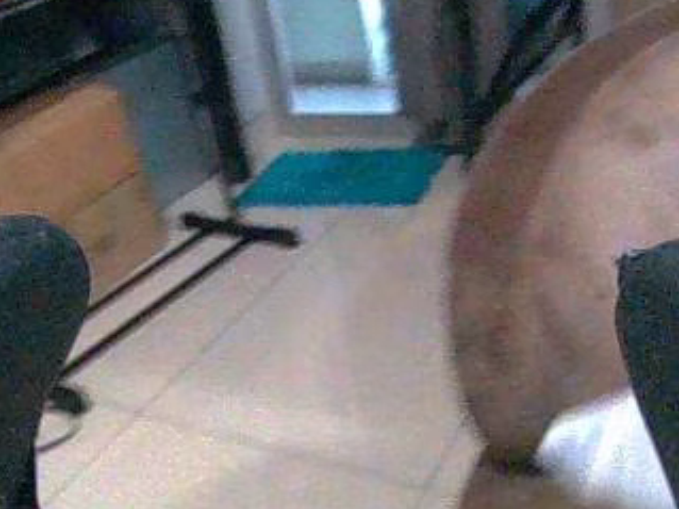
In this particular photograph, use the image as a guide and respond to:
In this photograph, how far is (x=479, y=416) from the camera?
28.90 inches

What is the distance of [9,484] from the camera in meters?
0.08

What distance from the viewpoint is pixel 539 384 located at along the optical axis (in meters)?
0.70

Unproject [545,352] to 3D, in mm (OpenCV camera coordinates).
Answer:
(161, 76, 699)

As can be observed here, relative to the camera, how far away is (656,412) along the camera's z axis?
0.10 meters

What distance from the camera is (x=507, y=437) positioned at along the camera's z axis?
73.2 cm

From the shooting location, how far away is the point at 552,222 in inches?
27.75

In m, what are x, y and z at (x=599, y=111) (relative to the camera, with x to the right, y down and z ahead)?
(0.218, -0.121, 0.741)

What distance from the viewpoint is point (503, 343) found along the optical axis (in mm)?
701

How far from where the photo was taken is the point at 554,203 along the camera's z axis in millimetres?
709

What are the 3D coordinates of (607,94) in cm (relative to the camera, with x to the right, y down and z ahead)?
(22.7, -13.7, 74.8)

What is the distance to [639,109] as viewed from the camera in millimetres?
744
